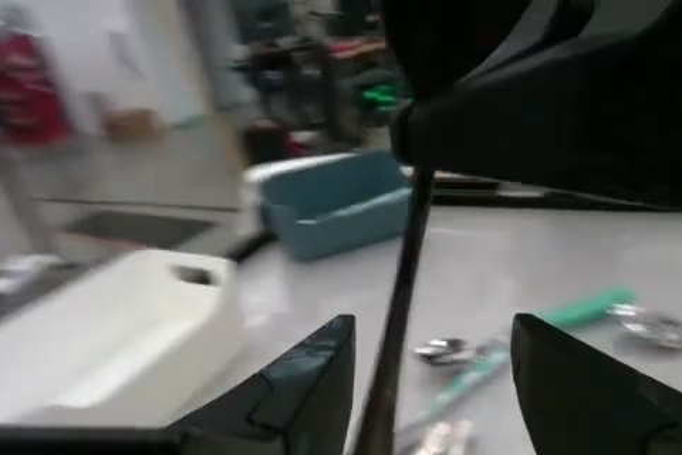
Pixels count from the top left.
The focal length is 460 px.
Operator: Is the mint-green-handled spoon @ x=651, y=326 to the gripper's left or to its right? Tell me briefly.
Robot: Right, that's it.
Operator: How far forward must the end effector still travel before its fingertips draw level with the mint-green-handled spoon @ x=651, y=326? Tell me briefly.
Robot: Roughly 8.3 inches ahead of the tips.
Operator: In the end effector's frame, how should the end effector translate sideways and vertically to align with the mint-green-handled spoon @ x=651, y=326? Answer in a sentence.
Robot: Go 7.3 inches right and 4.3 inches down.
